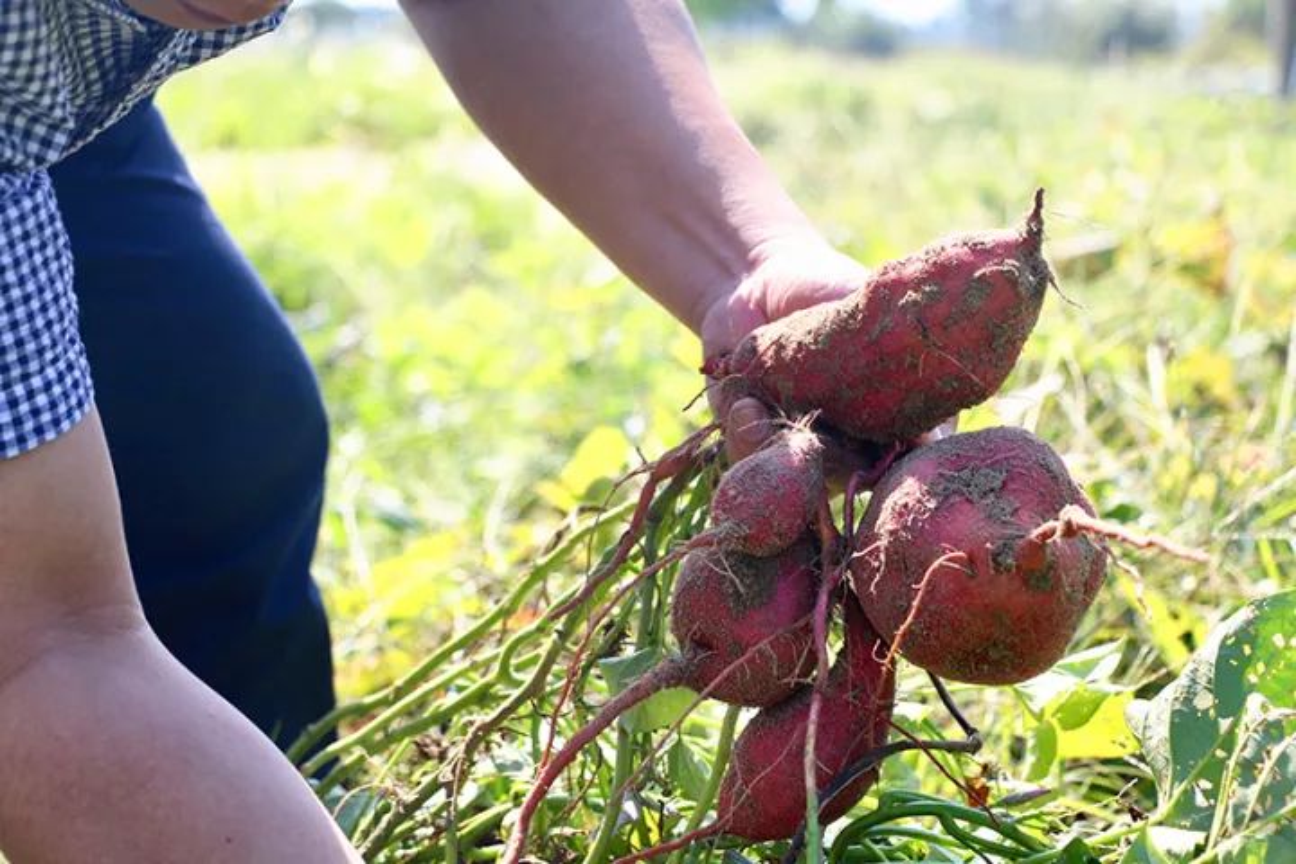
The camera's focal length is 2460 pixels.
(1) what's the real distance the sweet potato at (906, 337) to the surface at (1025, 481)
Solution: roughly 9.8 centimeters
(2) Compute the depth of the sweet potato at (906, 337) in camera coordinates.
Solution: roughly 98.1 centimeters
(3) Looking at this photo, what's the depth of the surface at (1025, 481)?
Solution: roughly 90.9 centimeters
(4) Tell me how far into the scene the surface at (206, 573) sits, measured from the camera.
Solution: roughly 130.8 centimeters
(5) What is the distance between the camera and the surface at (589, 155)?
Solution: roughly 113.9 centimeters
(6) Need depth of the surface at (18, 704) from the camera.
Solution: roughly 87.0 centimeters
